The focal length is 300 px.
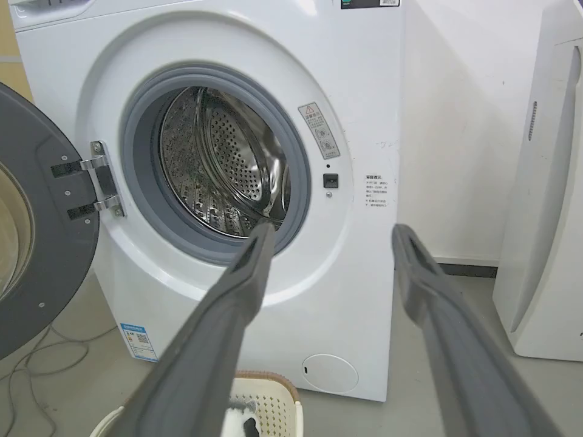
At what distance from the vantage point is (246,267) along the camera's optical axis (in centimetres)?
9.2

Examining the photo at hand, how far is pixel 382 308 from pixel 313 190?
0.227 m

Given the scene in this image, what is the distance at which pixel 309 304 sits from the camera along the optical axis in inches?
20.62

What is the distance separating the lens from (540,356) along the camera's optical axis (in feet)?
2.009

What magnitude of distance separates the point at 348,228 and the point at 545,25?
1.746 ft

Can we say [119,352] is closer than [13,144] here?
No

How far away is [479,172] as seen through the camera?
2.576 feet

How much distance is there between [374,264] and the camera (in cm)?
45.1

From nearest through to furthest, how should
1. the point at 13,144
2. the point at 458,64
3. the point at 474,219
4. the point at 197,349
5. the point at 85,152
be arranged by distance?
1. the point at 197,349
2. the point at 13,144
3. the point at 85,152
4. the point at 458,64
5. the point at 474,219

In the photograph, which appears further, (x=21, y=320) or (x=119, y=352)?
(x=119, y=352)

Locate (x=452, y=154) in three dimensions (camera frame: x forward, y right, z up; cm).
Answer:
(79.1, 45.3, 18.1)

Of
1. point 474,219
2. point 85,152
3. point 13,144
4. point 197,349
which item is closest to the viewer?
point 197,349

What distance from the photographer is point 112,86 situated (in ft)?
1.619

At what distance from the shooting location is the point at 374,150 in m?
0.383

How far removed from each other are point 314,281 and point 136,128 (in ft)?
1.262

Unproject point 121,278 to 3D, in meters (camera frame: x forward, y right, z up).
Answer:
(0.645, -0.343, -0.122)

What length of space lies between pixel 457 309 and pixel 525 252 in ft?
2.297

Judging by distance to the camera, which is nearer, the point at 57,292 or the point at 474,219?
the point at 57,292

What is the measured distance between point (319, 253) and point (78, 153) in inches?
17.31

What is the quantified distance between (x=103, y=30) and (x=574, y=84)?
71.7cm

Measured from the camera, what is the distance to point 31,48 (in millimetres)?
490

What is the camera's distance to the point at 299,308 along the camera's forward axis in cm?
53.3

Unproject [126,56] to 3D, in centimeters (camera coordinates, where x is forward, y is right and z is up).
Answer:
(46.1, -24.2, 23.9)
